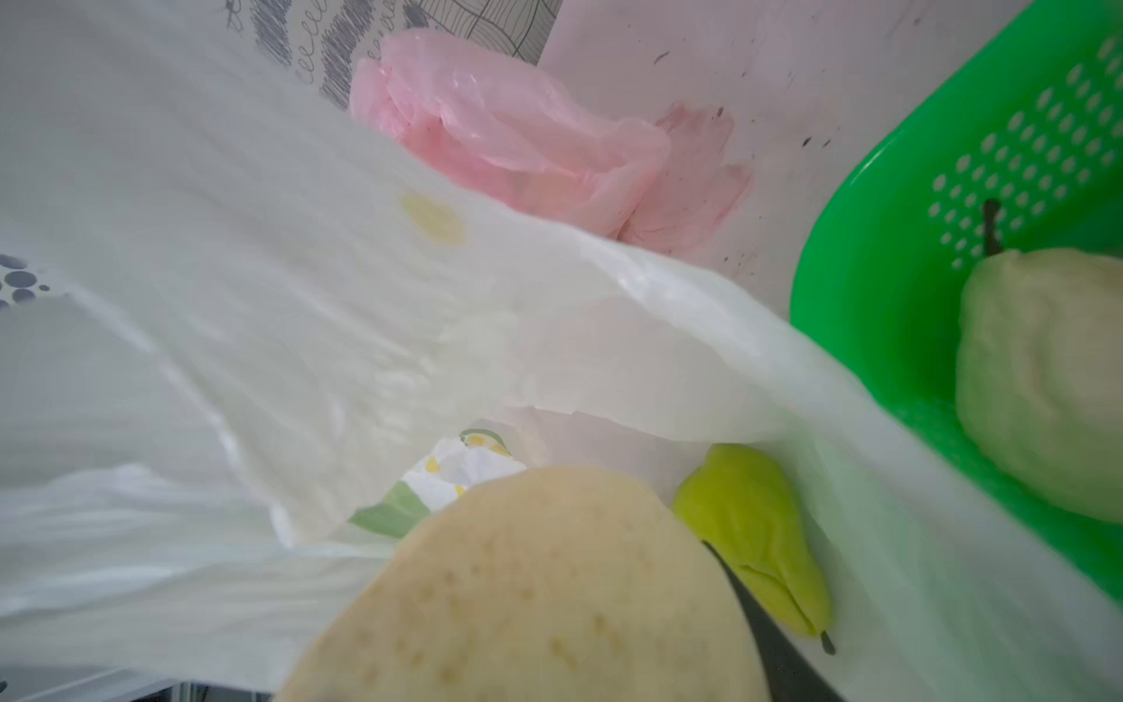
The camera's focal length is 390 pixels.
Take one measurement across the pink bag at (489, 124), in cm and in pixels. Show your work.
True span ≈ 27.4 cm
Edges: (351, 87), (743, 194)
Apparent span = √((743 − 351)² + (194 − 87)²) = 406 px
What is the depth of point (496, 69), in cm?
22.6
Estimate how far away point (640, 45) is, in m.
0.34
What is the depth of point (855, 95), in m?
0.22
